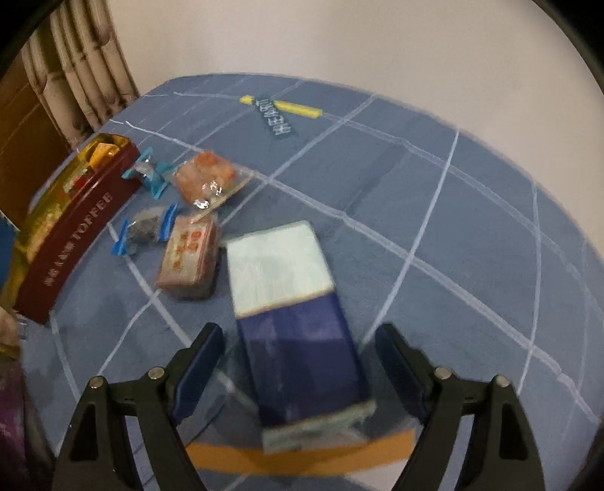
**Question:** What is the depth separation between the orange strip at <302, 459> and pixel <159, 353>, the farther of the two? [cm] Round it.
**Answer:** 3 cm

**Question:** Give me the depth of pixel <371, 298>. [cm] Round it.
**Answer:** 13 cm

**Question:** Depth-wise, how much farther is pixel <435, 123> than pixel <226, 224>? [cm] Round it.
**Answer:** 6 cm

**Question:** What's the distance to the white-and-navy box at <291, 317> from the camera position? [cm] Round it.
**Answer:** 11 cm

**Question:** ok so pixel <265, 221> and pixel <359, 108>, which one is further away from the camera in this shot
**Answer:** pixel <359, 108>

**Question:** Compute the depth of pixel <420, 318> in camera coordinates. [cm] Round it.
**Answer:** 12 cm

